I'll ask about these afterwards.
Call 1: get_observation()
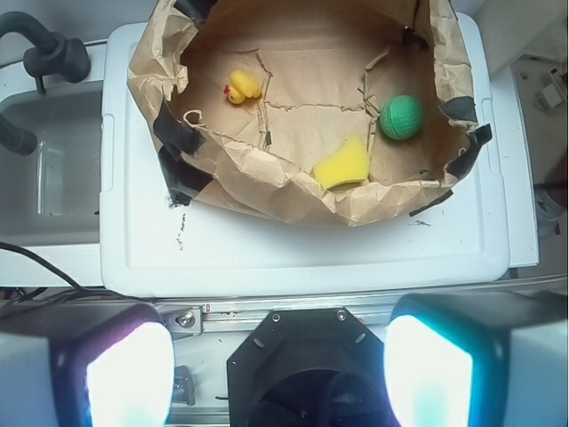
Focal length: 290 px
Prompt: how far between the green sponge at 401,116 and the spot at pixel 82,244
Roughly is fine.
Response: Approximately 14 inches.

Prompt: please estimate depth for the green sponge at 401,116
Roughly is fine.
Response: Looks like 10 inches.

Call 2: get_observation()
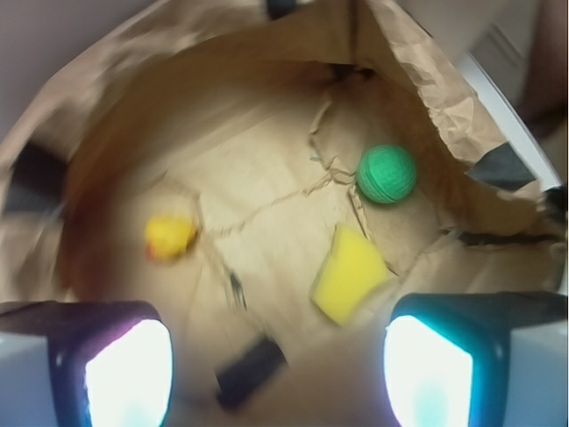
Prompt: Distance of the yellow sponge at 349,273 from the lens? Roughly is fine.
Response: 8 inches or so.

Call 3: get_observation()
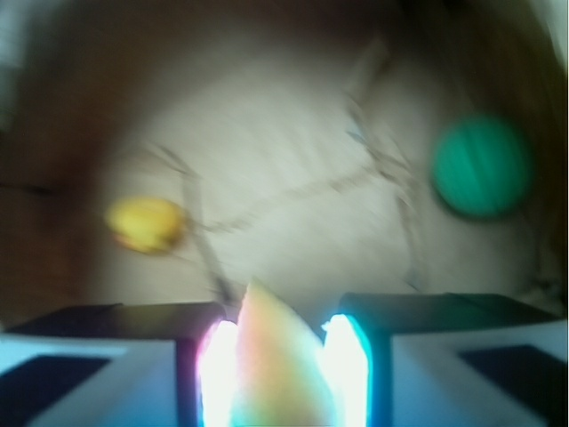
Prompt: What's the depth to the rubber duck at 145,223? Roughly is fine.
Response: It's roughly 6 inches from the lens.

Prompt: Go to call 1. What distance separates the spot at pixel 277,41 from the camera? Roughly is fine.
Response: 12 inches.

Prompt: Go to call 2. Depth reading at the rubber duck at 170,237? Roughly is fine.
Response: Looks like 8 inches.

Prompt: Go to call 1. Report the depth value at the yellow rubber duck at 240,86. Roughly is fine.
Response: 11 inches.

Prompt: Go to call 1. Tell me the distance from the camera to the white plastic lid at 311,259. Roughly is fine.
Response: Maybe 11 inches.

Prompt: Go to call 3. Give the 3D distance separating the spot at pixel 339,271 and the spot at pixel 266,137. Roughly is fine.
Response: About 3 inches.

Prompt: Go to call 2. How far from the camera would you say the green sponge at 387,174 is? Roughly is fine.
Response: I'd say 8 inches.

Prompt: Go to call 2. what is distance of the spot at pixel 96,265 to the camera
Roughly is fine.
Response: Roughly 8 inches from the viewpoint.

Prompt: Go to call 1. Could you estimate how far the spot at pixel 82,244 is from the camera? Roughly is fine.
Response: I'd estimate 12 inches.

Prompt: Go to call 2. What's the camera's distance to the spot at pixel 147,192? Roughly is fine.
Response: The camera is 9 inches from the spot at pixel 147,192.

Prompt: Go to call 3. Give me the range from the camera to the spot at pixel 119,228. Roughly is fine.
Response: I'd estimate 6 inches.

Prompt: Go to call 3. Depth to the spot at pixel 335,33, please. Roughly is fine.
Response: Somewhere near 6 inches.

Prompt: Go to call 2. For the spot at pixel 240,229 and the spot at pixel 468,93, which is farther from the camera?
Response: The spot at pixel 240,229, it's more distant.

